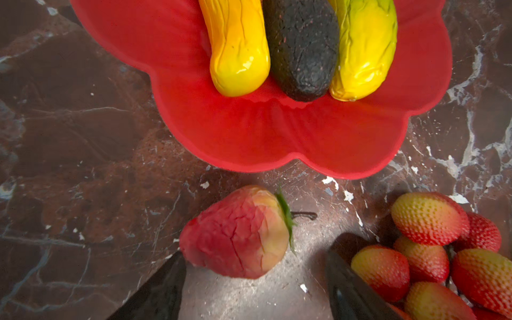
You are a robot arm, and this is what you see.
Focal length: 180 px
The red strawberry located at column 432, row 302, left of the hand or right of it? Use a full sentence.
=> In the photo, the red strawberry located at column 432, row 302 is found to the right of the gripper.
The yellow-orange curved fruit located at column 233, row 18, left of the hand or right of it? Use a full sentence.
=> In the photo, the yellow-orange curved fruit located at column 233, row 18 is found to the left of the gripper.
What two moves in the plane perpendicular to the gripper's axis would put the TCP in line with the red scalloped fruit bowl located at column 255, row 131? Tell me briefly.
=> The gripper should go 0.1cm right and 4.8cm up.
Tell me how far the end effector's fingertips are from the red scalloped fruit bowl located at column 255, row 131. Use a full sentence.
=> The red scalloped fruit bowl located at column 255, row 131 lies roughly 7.5cm from the fingertips.
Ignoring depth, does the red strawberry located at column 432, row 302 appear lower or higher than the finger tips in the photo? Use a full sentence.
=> In the photo, the red strawberry located at column 432, row 302 appears lower than the finger tips.
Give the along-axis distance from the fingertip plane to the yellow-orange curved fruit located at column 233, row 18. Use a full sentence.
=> The remaining forward travel before the fingers are even with the yellow-orange curved fruit located at column 233, row 18 is 7.4cm.
